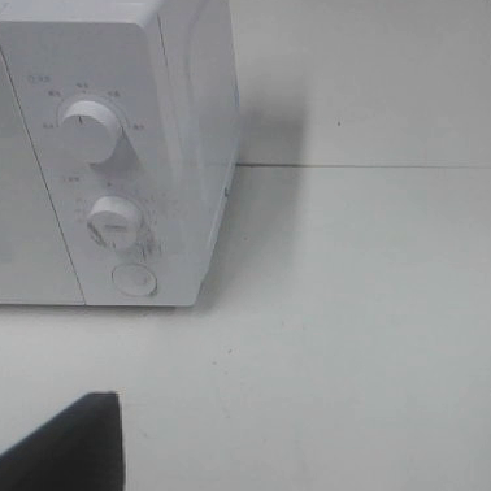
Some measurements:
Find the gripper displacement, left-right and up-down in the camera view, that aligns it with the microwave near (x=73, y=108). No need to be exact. 15 centimeters left, 2 centimeters up.
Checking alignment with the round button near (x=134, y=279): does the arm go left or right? Left.
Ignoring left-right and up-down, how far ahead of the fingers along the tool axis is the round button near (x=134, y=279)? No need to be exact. 39 centimeters.
